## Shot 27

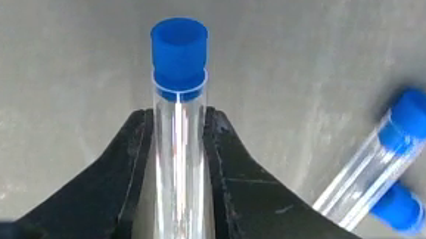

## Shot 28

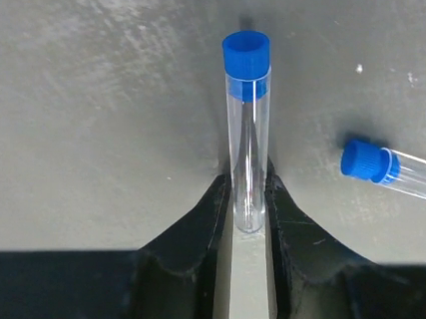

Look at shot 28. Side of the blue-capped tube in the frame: right.
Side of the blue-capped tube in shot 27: right.
